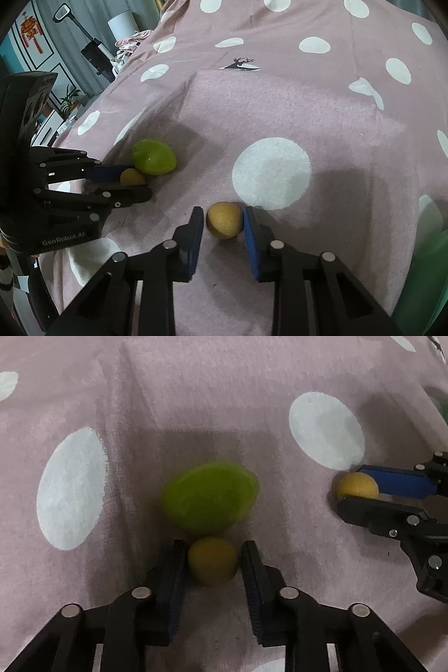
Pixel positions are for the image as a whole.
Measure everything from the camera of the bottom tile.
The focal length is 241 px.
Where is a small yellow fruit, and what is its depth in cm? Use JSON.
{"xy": [213, 561], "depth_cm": 10.3}
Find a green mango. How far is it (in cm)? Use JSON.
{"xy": [211, 495], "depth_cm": 10.7}
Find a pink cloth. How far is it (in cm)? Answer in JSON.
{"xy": [218, 375], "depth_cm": 16.7}
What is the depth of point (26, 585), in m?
0.103
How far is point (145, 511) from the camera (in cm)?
11.1
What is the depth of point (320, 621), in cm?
6.0
